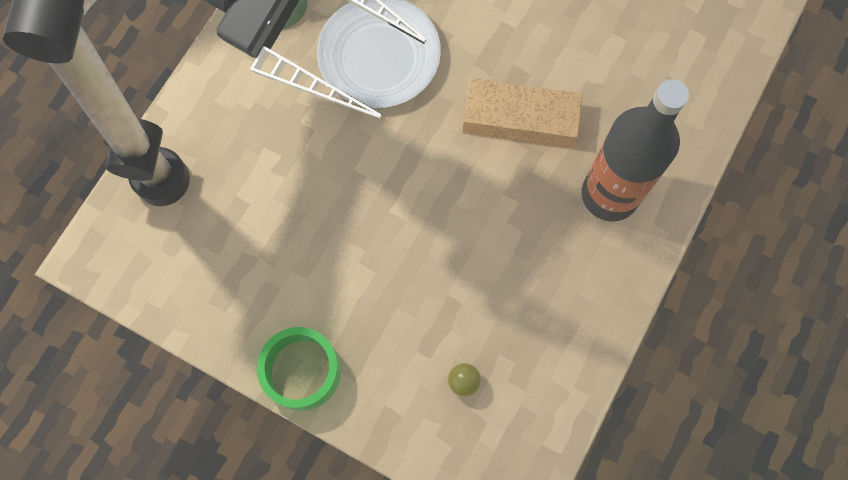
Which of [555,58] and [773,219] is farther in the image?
[773,219]

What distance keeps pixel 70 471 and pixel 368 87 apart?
3.532 ft

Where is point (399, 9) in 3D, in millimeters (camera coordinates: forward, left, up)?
(1176, 33, 312)

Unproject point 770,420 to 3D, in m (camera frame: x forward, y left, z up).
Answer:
(1.742, -0.695, -0.362)

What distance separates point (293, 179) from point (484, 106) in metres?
0.265

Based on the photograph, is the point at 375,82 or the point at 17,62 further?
the point at 17,62

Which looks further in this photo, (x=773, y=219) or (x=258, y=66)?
(x=773, y=219)

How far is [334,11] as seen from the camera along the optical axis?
1.197 m

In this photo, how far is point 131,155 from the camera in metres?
0.987

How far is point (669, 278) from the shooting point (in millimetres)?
1092

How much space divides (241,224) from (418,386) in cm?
30.8

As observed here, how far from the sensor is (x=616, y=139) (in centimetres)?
93.3

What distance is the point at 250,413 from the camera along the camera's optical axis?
1755 mm

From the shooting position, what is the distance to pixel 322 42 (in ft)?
3.803

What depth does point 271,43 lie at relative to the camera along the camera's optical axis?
776 mm

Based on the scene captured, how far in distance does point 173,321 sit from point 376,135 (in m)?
0.352

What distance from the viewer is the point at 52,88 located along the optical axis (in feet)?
6.398
